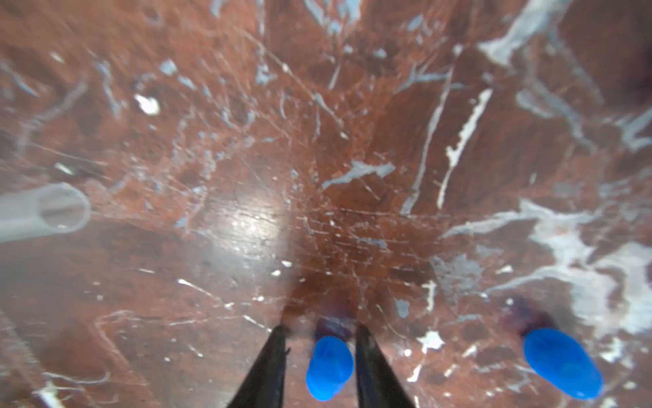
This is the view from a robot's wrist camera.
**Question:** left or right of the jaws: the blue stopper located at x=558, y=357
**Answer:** Right

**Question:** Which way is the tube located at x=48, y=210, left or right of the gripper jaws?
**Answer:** Left

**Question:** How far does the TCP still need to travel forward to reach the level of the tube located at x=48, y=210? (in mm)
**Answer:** 13mm

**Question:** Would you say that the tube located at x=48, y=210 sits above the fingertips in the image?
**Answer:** Yes

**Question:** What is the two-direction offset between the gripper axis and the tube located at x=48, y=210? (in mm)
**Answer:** Left: 102mm and up: 48mm

